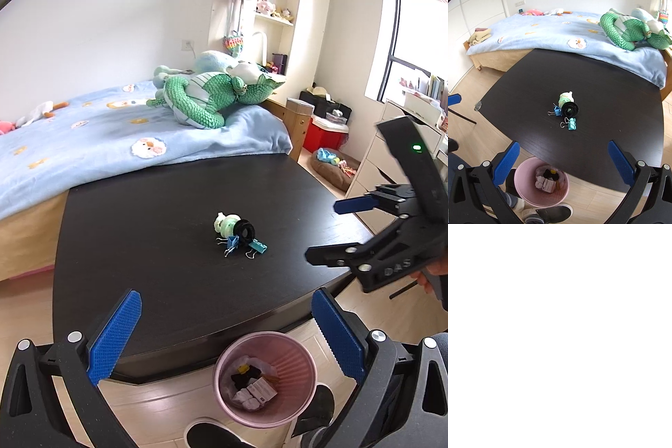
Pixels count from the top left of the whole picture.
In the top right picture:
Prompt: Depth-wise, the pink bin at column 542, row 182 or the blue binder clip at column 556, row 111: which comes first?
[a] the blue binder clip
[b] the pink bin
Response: [a] the blue binder clip

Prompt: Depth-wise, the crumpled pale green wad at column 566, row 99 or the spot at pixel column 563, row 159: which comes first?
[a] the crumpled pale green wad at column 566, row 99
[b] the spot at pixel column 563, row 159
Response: [b] the spot at pixel column 563, row 159

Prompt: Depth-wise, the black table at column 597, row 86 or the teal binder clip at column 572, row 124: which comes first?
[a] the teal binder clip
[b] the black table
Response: [a] the teal binder clip

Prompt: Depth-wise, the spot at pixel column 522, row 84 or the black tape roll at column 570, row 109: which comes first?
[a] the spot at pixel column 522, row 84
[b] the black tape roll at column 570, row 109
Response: [b] the black tape roll at column 570, row 109

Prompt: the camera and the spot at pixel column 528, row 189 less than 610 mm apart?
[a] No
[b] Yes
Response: [b] Yes

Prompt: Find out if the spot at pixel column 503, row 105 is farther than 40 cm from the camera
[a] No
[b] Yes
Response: [a] No

